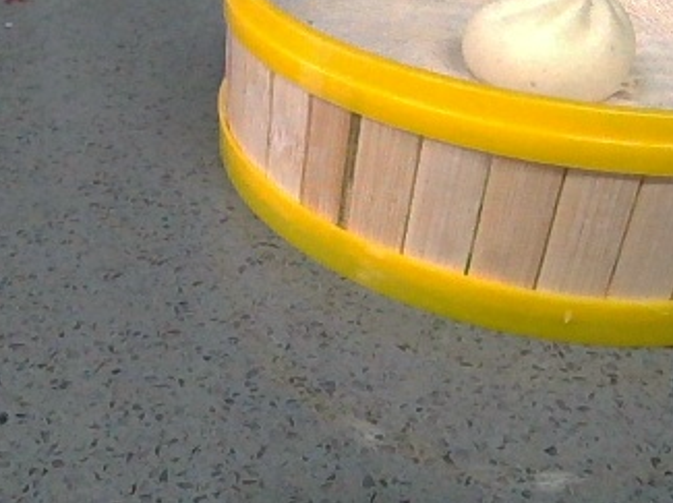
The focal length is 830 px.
Say how far the tool tip is from the white pleated bun at (549,38). In centimeters, please. Number only.
Answer:
20.6
Could you work out how far sideways the hand must move to line up with the yellow-rimmed wooden steamer basket at (500,210), in centimeters? Number only. Use signs: + is left.
Answer:
-5.4
What's the distance to the yellow-rimmed wooden steamer basket at (500,210) from the camera position, in centimeters? Number only.
Answer:
20.8
